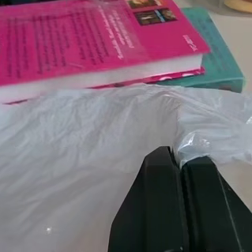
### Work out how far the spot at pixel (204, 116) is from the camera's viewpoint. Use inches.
It's about 4.1 in away.

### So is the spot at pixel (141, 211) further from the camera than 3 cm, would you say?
Yes

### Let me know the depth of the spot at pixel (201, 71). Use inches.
14.2 in.

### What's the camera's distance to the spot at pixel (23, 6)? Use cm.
Maybe 41.3 cm.

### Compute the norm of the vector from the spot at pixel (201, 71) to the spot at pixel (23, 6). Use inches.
Estimated: 9.6 in.

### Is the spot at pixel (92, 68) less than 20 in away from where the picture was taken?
Yes

